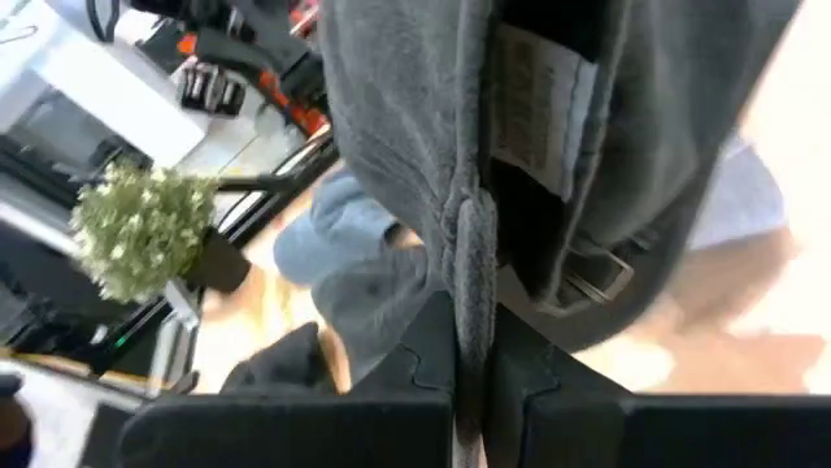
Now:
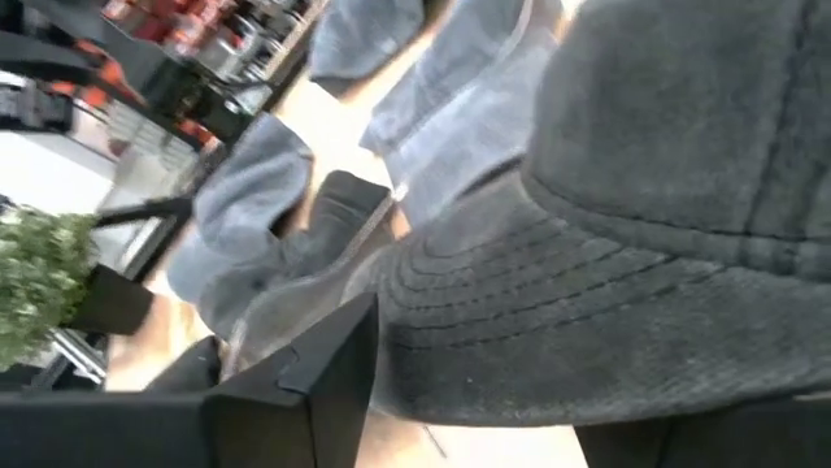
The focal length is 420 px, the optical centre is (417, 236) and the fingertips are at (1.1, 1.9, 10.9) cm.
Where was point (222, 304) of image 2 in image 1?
[342, 302]
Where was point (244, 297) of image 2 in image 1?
[362, 299]
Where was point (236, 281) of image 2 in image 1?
[353, 281]
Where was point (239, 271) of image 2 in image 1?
[355, 271]
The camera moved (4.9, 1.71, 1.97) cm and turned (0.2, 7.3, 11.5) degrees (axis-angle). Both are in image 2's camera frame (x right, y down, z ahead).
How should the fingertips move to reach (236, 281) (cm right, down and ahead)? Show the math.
In image 1: (353, 281)
Lens distortion: small
Corrected for the turn = (353, 281) rotated by (-0.2, -7.3, -11.5) degrees = (308, 301)
Parallax in x = 308 - 236 = 72 px
Pixels from centre = 308 - 417 = -109 px
Depth = (focal length * move right - pixels from centre * move ahead) / parallax = (420 * 4.9 - (-109) * 1.97) / 72 = (2058 - (-214.73)) / 72 = 2272.73 / 72 = 31.6 cm
Right of the camera = (x - centre x) * depth / focal length = (236 - 417) * 31.6 / 420 = -13.6 cm
Down from the camera = (y - centre y) * depth / focal length = (281 - 236) * 31.6 / 420 = 3.4 cm
From the fingertips = (right, down, depth) - fingertips = (-13.6, 3.4, 31.6) - (1.1, 1.9, 10.9) = (-14.7, 1.5, 20.7) cm
Is that point where the fingertips would close? no
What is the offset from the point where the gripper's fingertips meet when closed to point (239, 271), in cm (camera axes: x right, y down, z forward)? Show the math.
In image 1: (355, 271)
Lens distortion: small
Corrected for the turn = (355, 271) rotated by (-0.2, -7.3, -11.5) degrees = (308, 291)
Parallax in x = 308 - 239 = 69 px
Pixels from centre = 308 - 417 = -109 px
Depth = (focal length * move right - pixels from centre * move ahead) / parallax = (420 * 4.9 - (-109) * 1.97) / 69 = (2058 - (-214.73)) / 69 = 2272.73 / 69 = 32.9 cm
Right of the camera = (x - centre x) * depth / focal length = (239 - 417) * 32.9 / 420 = -13.9 cm
Down from the camera = (y - centre y) * depth / focal length = (271 - 236) * 32.9 / 420 = 2.7 cm
From the fingertips = (right, down, depth) - fingertips = (-13.9, 2.7, 32.9) - (1.1, 1.9, 10.9) = (-15.0, 0.8, 22.0) cm
Is that point where the fingertips would close? no
